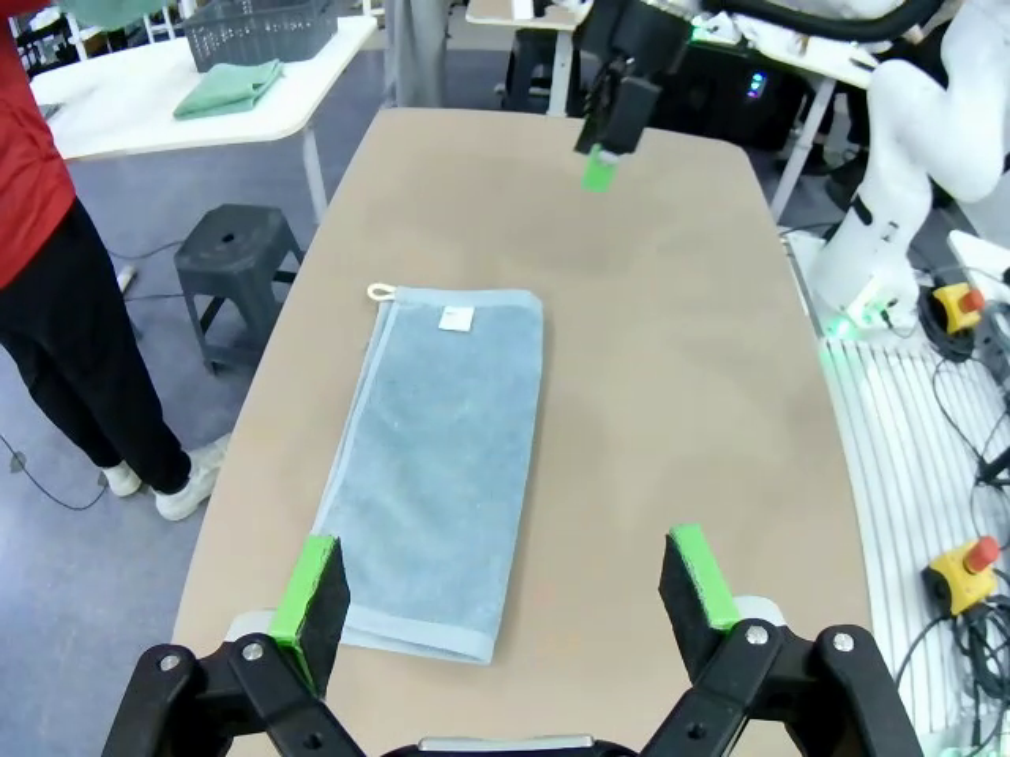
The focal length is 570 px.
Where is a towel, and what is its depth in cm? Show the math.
Position in the image: (433, 458)
Opposite edges: (338, 450), (526, 483)
Span in pixels = √((526 - 338)² + (483 - 450)²) = 191 px
True span ≈ 16.8 cm
Distance from the camera = focal length × true span / span in pixels = 570 × 16.8 / 191 = 50.1 cm
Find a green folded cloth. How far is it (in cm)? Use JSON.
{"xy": [229, 89], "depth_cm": 83.5}
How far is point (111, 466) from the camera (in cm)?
127.2
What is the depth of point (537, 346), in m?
0.568
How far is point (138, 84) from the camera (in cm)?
98.5
